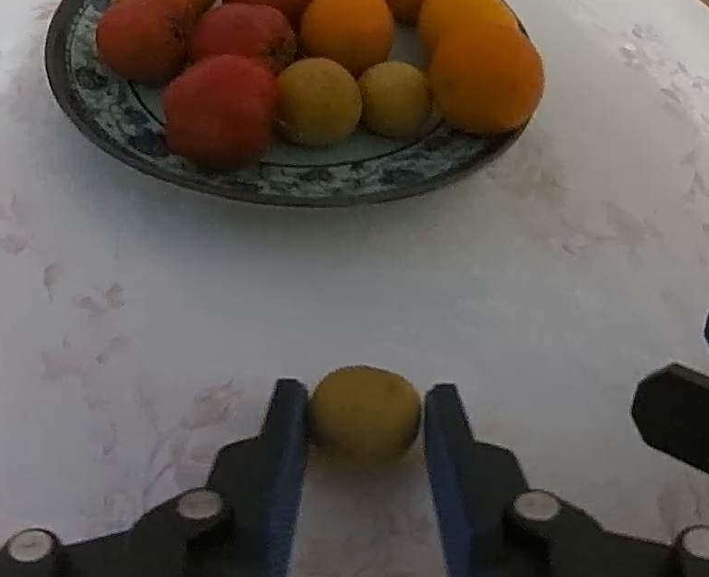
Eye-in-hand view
[request] Please report how much more distance separates the camera from the surface at (626, 413) than from the surface at (320, 549).
[A] 1.9 in
[B] 0.7 in
[C] 1.1 in
[reply] C
[request] Which one is closer up, the surface at (508, 81) or the surface at (657, 208)?
[A] the surface at (657, 208)
[B] the surface at (508, 81)
[reply] B
[request] Distance from camera: which is greater, the surface at (216, 15) or the surface at (224, 391)?
[A] the surface at (216, 15)
[B] the surface at (224, 391)
[reply] A
